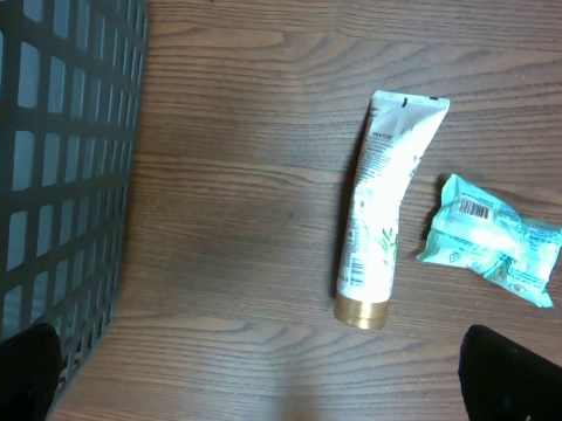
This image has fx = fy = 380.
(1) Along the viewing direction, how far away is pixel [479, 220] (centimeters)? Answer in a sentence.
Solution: In camera coordinates, pixel [479, 220] has a depth of 33.6 cm.
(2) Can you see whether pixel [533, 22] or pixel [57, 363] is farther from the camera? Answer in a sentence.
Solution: Looking at pixel [533, 22] and pixel [57, 363], the one further back is pixel [533, 22].
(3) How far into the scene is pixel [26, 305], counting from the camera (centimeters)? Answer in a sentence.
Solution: From where the picture was taken, pixel [26, 305] is about 17.9 cm away.
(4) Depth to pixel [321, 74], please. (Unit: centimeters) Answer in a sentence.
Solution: Seen from the camera, pixel [321, 74] lies at a depth of 35.6 cm.
